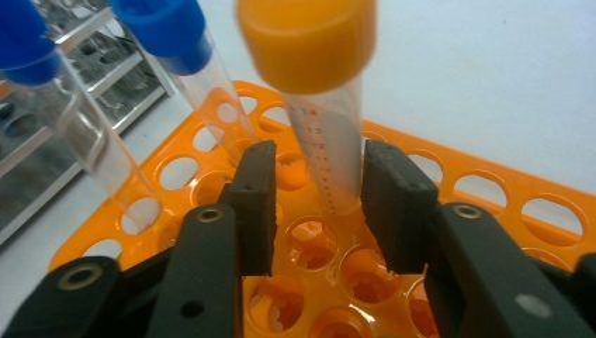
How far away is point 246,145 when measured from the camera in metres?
0.117

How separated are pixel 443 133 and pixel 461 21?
12.0 cm

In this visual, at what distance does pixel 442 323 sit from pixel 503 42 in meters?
0.236

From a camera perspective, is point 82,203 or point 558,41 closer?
point 82,203

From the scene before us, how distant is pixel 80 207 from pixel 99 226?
3.39 inches

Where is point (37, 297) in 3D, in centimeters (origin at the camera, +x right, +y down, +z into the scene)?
(-4.4, 2.2, 5.1)

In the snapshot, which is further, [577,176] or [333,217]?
[577,176]

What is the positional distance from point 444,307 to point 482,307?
16 millimetres

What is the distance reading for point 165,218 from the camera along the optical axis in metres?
0.121

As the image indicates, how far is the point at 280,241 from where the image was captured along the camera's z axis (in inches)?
4.31

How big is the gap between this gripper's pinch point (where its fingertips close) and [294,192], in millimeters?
13

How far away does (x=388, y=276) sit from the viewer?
0.332ft

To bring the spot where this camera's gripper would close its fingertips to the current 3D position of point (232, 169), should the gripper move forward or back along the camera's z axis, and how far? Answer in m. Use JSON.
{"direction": "forward", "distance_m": 0.018}

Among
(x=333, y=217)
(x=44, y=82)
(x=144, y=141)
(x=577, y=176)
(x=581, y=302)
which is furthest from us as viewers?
(x=144, y=141)

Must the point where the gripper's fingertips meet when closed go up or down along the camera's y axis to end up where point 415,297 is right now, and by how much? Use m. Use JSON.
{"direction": "down", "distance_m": 0.032}

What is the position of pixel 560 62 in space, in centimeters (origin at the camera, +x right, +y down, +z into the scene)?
(17.7, -7.2, 20.3)

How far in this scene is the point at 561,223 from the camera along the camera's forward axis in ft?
0.475

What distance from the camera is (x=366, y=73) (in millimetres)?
223

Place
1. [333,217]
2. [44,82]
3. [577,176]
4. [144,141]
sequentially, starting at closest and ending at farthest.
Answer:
[44,82] < [333,217] < [577,176] < [144,141]

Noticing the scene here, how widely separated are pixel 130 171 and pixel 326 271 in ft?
0.255

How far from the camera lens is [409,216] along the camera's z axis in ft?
0.234

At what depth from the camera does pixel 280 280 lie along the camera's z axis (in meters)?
0.104

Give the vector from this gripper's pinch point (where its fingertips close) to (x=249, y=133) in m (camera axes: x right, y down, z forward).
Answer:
(-0.027, -0.022, 0.002)

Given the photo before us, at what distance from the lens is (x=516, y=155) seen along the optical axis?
0.169 metres

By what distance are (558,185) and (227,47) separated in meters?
0.247

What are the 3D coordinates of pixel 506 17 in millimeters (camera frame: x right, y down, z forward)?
(165, -119, 238)

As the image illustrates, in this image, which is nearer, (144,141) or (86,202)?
(86,202)
